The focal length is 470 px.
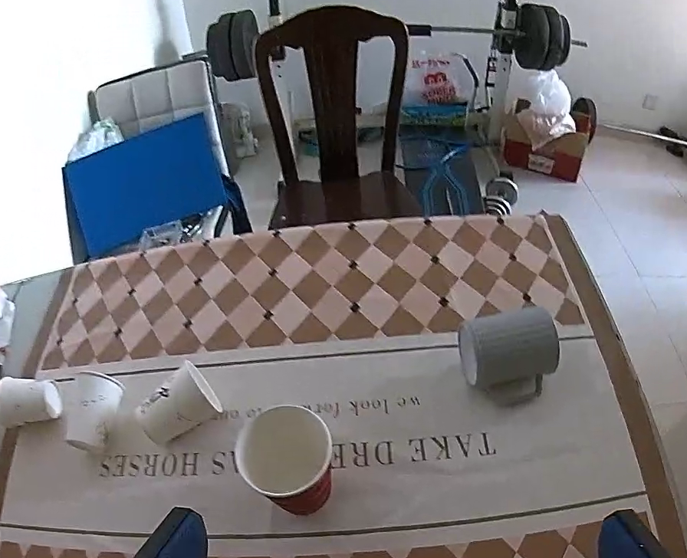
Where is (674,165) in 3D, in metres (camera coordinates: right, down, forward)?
(1.933, -0.804, 2.307)

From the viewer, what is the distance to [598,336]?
1.939 feet

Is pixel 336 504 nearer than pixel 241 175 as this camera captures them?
Yes

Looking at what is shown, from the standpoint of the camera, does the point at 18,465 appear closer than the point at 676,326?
Yes

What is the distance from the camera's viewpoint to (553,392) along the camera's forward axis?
536 millimetres

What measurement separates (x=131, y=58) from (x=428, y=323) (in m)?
1.67

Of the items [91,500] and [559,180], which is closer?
[91,500]

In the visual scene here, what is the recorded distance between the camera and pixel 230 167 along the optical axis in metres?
2.42

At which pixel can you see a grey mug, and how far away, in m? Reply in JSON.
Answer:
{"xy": [511, 352], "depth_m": 0.502}

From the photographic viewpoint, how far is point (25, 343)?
0.70 metres

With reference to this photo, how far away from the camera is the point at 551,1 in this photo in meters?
1.98

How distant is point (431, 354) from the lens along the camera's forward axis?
594 mm

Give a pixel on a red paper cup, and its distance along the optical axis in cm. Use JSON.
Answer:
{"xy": [286, 458], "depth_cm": 42.5}

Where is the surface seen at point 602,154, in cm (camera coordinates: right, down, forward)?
(141.4, -77.5, 234.1)

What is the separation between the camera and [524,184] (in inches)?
83.46

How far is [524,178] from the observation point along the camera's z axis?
85.01 inches

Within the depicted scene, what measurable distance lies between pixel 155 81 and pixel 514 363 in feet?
4.44

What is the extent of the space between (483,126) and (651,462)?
2143 millimetres

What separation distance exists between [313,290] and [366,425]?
0.760 ft
